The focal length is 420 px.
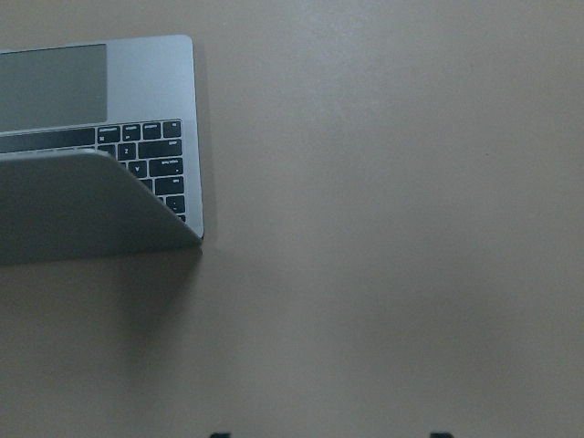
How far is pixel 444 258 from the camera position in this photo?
1.268ft

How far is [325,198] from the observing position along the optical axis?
398 millimetres

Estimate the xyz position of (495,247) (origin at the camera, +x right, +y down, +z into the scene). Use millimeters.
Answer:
(187, 28, 389)

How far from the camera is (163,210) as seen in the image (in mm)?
270

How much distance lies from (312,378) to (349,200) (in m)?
0.163

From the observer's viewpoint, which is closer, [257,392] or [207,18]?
[257,392]

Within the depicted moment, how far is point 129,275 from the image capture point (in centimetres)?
38.2

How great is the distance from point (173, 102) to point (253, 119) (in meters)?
0.078

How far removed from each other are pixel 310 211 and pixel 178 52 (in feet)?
0.679

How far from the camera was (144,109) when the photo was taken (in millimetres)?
406

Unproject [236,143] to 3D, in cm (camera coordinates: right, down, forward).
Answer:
(-5.5, -7.2, 40.9)

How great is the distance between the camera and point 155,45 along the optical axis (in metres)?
0.421

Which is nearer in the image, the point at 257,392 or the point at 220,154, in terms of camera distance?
the point at 257,392

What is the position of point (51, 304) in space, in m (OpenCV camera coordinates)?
(-0.216, 0.077, 0.376)

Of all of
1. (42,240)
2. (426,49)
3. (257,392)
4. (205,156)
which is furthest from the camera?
(426,49)

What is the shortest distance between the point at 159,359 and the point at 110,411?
0.190 ft

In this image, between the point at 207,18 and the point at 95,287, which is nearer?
the point at 95,287

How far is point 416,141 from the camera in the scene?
0.410 m

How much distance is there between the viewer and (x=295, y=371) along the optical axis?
0.366 m

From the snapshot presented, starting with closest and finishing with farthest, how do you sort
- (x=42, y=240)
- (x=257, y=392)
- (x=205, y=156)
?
(x=42, y=240)
(x=257, y=392)
(x=205, y=156)

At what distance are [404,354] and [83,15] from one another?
461mm

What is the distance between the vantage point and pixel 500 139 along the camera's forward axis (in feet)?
1.349

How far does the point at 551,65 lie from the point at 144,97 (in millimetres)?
410
